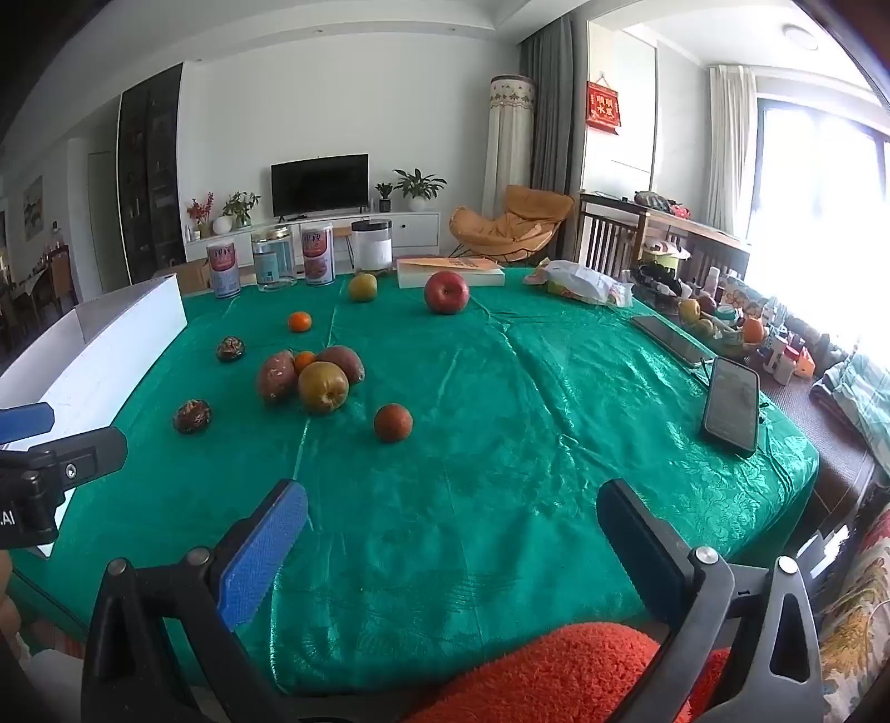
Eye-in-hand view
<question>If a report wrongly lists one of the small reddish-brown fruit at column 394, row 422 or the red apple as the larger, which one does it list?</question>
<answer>the small reddish-brown fruit</answer>
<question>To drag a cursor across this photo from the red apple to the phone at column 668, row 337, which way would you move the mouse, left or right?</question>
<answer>right</answer>
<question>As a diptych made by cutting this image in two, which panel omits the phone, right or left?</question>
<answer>left</answer>
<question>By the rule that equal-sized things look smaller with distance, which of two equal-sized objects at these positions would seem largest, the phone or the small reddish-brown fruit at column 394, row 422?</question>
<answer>the small reddish-brown fruit</answer>
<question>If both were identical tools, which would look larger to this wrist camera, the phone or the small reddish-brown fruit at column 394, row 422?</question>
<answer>the small reddish-brown fruit</answer>
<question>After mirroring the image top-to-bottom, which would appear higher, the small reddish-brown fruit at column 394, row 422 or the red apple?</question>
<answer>the small reddish-brown fruit</answer>
